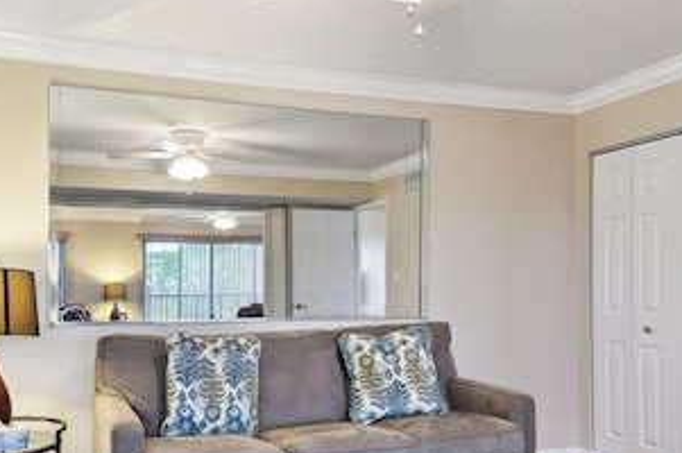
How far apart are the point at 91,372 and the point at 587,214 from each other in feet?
10.3

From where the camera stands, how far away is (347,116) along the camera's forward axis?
3.98m

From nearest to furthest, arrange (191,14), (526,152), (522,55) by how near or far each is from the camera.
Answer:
1. (191,14)
2. (522,55)
3. (526,152)

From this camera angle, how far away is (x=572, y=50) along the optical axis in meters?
3.75

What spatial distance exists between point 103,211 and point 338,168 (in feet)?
4.42

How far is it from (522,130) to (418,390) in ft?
6.51

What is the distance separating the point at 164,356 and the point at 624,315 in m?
2.75

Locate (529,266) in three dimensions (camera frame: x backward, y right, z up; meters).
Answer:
(-4.41, 1.15, -0.27)

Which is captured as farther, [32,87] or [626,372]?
[626,372]

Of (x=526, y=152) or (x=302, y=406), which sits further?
(x=526, y=152)

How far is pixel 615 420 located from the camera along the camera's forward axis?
422 centimetres

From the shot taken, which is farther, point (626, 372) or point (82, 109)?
point (626, 372)

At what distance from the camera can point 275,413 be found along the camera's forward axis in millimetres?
3097

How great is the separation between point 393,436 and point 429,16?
172cm

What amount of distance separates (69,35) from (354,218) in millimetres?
1758

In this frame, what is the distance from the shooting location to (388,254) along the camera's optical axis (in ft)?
13.2

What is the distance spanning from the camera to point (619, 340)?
13.9 ft

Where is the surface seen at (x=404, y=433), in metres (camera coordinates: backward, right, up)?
(-2.84, 0.26, -0.88)

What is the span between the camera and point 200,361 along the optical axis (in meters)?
2.93

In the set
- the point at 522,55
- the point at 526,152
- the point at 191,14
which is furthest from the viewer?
the point at 526,152

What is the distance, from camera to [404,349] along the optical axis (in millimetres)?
3351

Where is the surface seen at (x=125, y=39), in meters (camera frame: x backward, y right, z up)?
(-3.33, -1.04, 0.88)

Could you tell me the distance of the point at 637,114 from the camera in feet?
13.9
